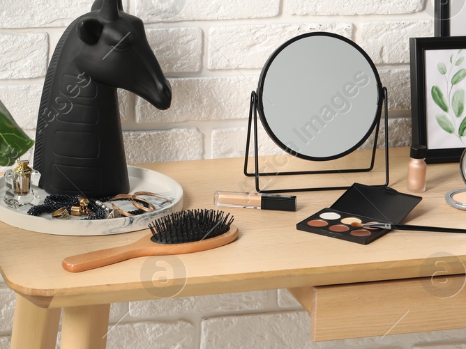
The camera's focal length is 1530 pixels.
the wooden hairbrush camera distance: 7 ft.
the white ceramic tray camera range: 7 ft.
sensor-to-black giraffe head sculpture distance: 7 ft.
